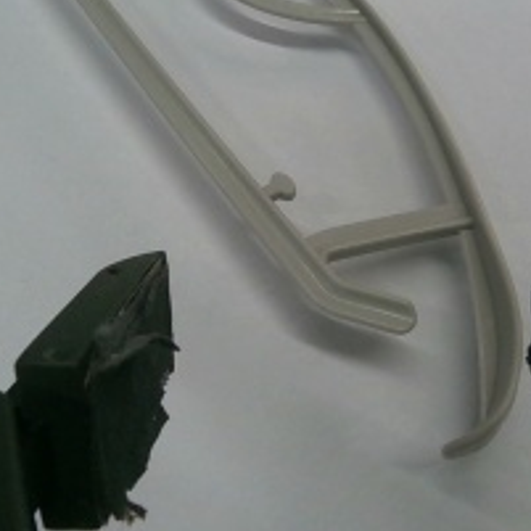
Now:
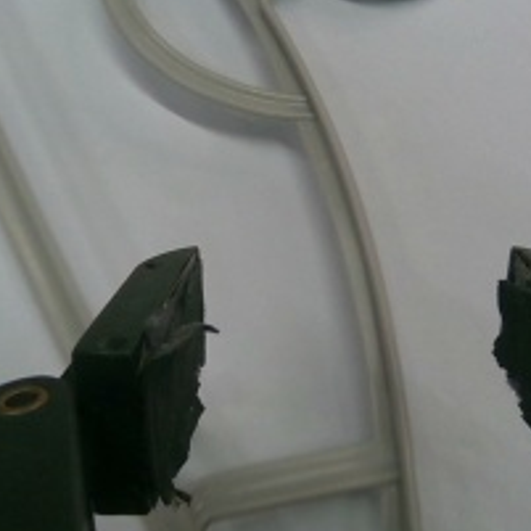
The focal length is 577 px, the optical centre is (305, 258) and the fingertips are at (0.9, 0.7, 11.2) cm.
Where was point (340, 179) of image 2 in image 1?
[393, 59]
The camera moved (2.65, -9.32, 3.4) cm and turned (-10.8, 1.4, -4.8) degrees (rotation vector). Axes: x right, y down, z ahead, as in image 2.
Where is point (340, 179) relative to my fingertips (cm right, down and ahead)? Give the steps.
In image 1: (393, 59)
Lens distortion: small
Without the rotation = (393, 59) rotated by (10.8, -1.4, 4.8) degrees = (408, -63)
Parallax in y = -63 - 179 = -242 px
Pixels from centre = -63 - 258 = -321 px
Depth = (focal length · move down - pixels from centre · move ahead) / parallax = (577 · (-9.32) - (-321) · 3.4) / (-242) = (-5377.64 - (-1091.4)) / (-242) = -4286.24 / (-242) = 17.7 cm
Right of the camera = (x - centre x) · depth / focal length = (340 - 305) · 17.7 / 577 = 1.1 cm
Down from the camera = (y - centre y) · depth / focal length = (179 - 258) · 17.7 / 577 = -2.4 cm
Offset = (right, down, depth) - fingertips = (1.1, -2.4, 17.7) - (0.9, 0.7, 11.2) = (0.2, -3.1, 6.5) cm
Would the fingertips close on that exact spot? no
